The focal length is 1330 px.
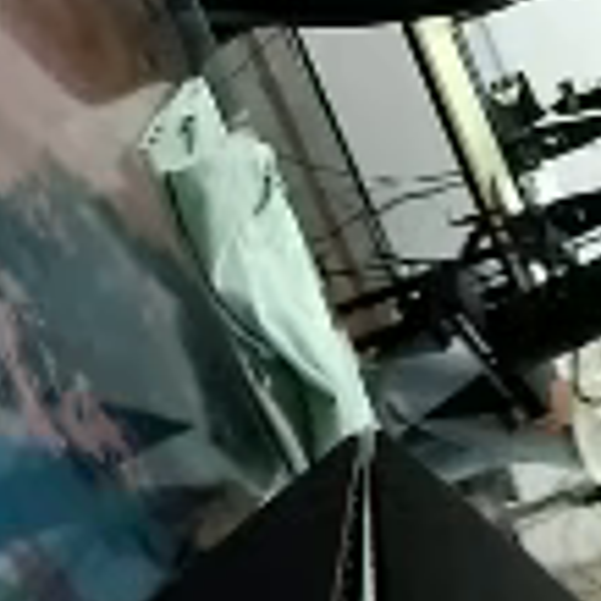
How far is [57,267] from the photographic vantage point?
0.74m

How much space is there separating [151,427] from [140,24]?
1.197 ft

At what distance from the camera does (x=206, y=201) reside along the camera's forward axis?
3.055 feet

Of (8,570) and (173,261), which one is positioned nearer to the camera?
(8,570)

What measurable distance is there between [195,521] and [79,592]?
16.4 cm

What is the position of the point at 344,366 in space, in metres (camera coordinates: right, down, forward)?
(0.038, 0.057, 1.150)

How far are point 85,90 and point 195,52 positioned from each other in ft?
0.92

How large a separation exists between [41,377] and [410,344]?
203.2 cm

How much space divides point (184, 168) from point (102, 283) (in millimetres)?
166

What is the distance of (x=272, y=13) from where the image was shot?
5.843ft

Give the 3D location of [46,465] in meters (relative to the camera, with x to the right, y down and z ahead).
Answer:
(-0.124, 0.081, 0.657)

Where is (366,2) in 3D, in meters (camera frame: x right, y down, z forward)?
(0.088, -0.395, 1.748)

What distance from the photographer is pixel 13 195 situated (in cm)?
71.9

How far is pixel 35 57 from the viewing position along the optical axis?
31.71 inches

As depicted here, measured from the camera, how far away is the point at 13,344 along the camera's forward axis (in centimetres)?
66.6

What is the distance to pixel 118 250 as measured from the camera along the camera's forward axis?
2.722 feet

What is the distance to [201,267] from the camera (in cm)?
96.1

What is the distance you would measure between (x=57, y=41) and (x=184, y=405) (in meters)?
0.25

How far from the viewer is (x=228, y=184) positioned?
0.95 m
